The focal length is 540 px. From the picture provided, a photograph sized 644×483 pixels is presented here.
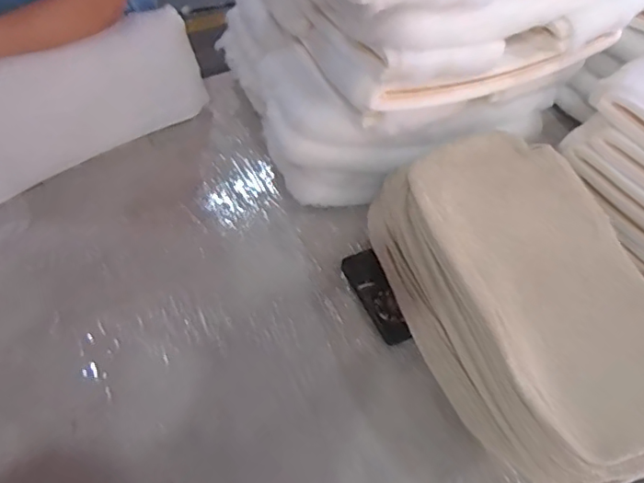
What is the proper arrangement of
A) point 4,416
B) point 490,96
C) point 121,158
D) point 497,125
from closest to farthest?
point 4,416, point 490,96, point 497,125, point 121,158

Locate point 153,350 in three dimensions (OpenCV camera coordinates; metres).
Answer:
(-0.250, 0.160, 0.810)

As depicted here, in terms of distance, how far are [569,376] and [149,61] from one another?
0.828 m

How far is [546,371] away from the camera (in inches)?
25.36

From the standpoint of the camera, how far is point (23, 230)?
90.1 centimetres

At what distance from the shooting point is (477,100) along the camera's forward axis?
82.8cm

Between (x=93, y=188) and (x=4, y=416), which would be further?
(x=93, y=188)

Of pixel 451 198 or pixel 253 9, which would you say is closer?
pixel 451 198

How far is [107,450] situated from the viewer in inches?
28.85

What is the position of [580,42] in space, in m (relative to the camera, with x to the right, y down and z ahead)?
(0.370, -0.284, 0.765)

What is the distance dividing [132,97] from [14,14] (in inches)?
8.49

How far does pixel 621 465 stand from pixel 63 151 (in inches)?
37.40

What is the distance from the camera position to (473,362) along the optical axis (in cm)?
67.4

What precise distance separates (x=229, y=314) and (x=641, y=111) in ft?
2.209

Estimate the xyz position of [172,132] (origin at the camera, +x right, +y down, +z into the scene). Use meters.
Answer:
(-0.293, -0.214, 1.057)

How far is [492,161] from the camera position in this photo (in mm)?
795

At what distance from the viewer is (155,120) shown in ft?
3.382

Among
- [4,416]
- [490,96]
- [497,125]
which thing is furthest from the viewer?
[497,125]

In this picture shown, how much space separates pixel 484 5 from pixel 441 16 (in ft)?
0.195

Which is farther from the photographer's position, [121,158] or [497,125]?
[121,158]

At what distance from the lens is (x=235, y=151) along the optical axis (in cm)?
109.5

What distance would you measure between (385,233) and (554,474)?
0.387 m

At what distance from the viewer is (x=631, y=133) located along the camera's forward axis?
30.52 inches
